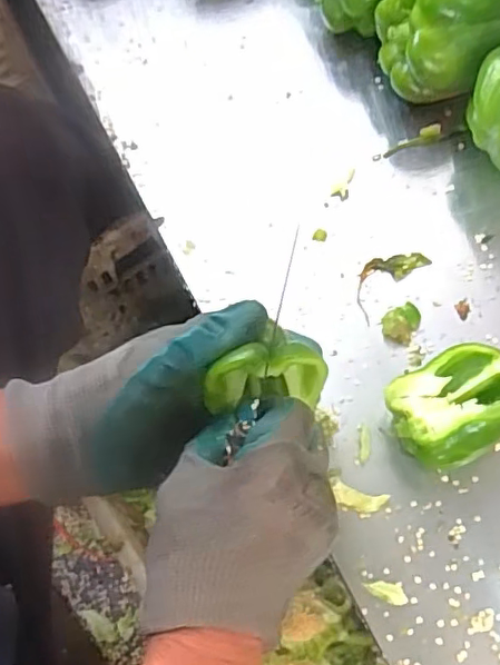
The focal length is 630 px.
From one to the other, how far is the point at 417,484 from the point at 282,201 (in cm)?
24.9

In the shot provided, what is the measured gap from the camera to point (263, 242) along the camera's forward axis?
519 mm

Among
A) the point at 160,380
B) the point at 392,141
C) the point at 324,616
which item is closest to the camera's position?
the point at 160,380

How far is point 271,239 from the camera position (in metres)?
0.519

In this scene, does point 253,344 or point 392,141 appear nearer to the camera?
point 253,344

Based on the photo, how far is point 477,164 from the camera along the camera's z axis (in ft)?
1.763

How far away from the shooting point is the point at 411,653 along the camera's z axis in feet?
1.249

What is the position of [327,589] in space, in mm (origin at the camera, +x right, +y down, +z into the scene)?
(66, 218, 501)

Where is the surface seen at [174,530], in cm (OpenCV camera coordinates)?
(-3.8, 10.2, 31.1)

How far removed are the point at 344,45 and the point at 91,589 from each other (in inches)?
26.21

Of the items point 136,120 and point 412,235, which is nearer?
point 412,235

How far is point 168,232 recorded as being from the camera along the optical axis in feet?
1.748

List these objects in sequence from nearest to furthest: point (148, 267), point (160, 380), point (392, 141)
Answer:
point (160, 380)
point (392, 141)
point (148, 267)

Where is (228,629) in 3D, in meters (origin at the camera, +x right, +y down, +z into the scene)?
(-0.010, 0.145, 0.289)

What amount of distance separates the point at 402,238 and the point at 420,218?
0.95 inches

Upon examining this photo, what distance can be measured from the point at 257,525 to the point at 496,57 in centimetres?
39.0

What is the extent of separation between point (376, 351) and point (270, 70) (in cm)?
27.2

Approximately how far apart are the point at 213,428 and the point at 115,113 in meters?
0.335

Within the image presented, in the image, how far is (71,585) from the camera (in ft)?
2.562

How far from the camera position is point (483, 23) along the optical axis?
0.506 meters

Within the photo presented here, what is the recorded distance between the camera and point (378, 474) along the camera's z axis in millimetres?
432

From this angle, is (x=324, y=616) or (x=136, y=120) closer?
(x=324, y=616)

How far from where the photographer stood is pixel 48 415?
356 millimetres
